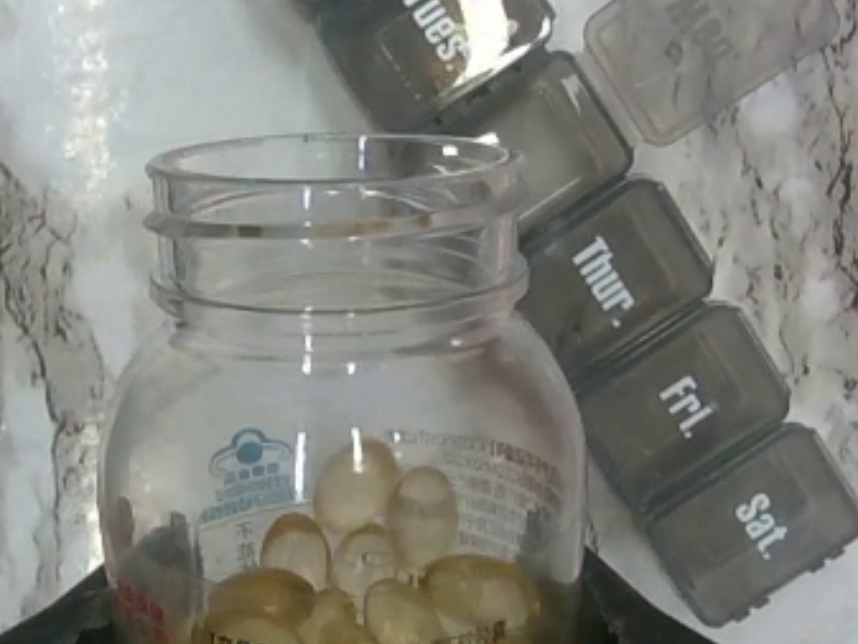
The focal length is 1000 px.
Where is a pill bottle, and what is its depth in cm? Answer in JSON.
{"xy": [347, 464], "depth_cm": 9.0}
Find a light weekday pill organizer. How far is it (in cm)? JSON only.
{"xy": [431, 16], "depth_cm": 18.4}
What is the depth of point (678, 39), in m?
0.207
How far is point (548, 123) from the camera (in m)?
0.189
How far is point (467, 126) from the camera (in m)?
0.188
